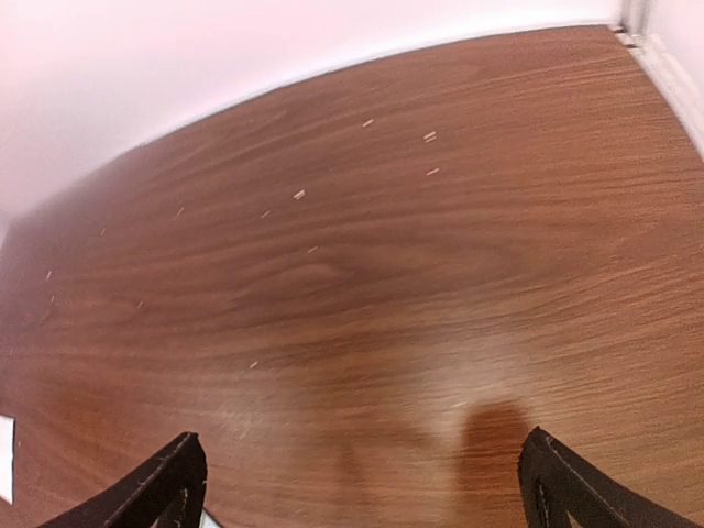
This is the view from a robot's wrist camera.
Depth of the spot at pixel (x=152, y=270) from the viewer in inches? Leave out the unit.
12.7
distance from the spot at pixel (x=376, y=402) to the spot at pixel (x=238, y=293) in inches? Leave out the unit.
5.3
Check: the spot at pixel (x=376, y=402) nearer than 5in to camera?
No.
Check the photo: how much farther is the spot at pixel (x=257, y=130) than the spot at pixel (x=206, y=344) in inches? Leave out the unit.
3.7
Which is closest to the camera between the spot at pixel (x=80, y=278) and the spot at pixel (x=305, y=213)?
spot at pixel (x=305, y=213)
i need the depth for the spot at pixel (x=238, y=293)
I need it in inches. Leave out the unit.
10.8
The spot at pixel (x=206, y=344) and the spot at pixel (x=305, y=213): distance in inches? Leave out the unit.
5.0
